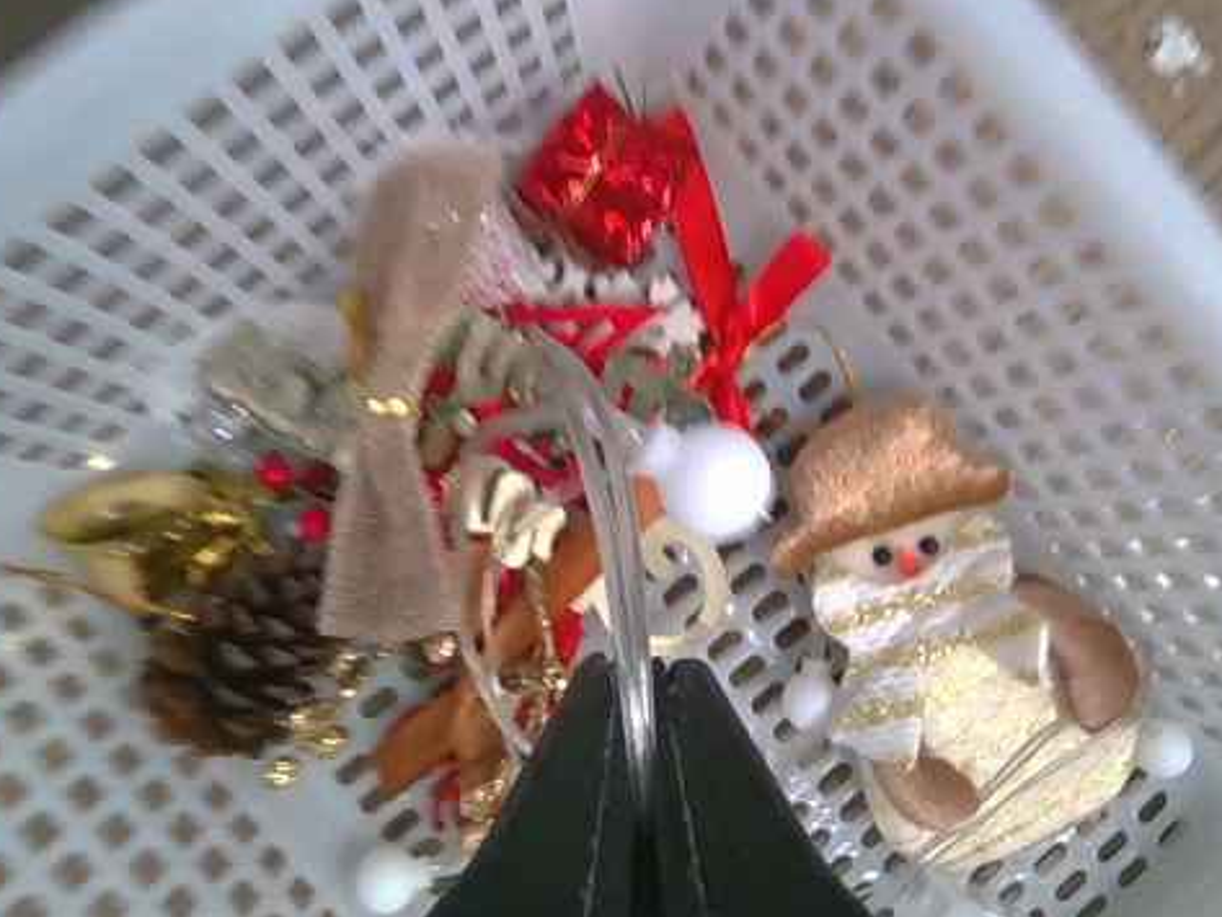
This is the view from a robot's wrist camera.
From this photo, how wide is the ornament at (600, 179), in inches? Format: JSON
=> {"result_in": 1.3}
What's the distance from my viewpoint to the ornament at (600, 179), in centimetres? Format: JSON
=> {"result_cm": 23.5}
